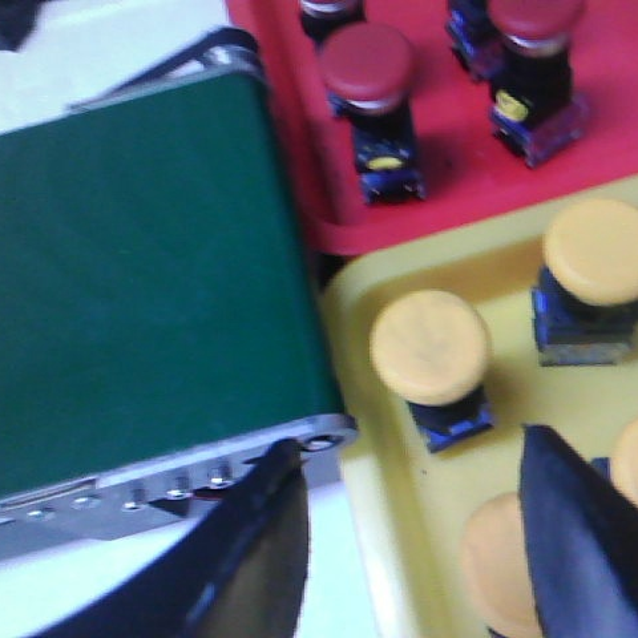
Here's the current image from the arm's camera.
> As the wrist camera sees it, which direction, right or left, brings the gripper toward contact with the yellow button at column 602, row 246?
Right
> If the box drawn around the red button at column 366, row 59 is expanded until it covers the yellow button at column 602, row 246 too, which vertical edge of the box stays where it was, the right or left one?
Left
